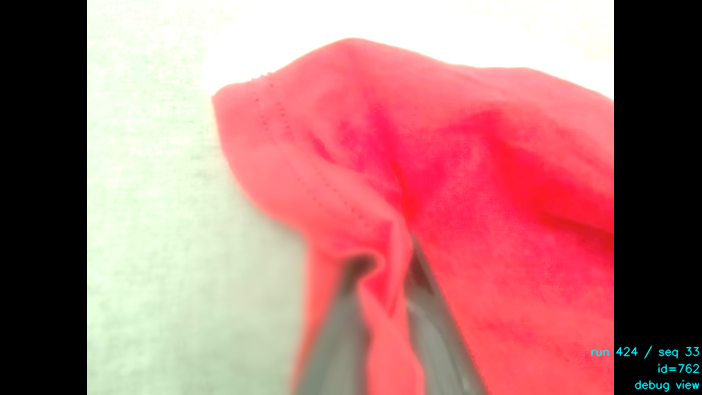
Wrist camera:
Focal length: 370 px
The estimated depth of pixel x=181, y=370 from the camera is 8 centimeters.
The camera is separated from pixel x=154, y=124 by 12 centimeters.
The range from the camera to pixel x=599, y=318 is 9 centimeters.
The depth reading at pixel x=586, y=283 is 9 centimeters.
